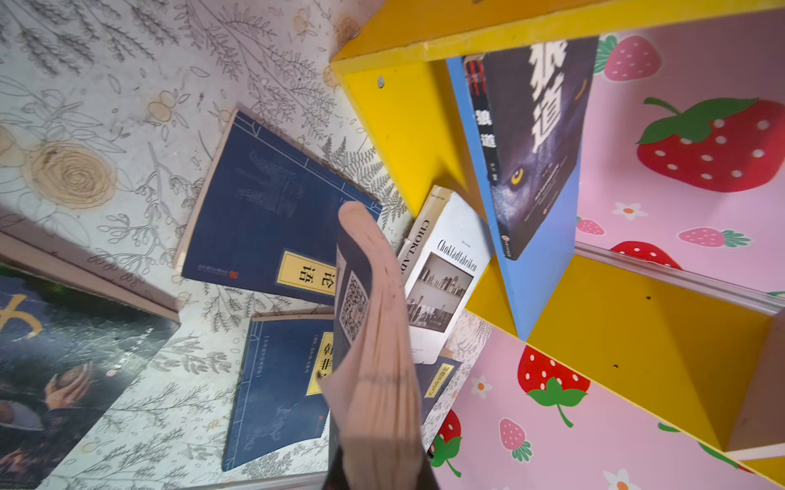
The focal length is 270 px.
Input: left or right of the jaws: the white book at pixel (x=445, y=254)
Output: Right
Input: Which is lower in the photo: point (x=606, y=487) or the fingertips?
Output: Point (x=606, y=487)
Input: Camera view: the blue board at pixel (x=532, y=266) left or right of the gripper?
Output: Right
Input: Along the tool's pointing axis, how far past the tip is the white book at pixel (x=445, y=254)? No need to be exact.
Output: 12 inches
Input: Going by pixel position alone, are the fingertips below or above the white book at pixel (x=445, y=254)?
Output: Below
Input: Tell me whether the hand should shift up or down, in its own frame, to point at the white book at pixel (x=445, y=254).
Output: Down
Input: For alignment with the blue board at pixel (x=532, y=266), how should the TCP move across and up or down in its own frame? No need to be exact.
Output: 9 inches to the right, 4 inches down
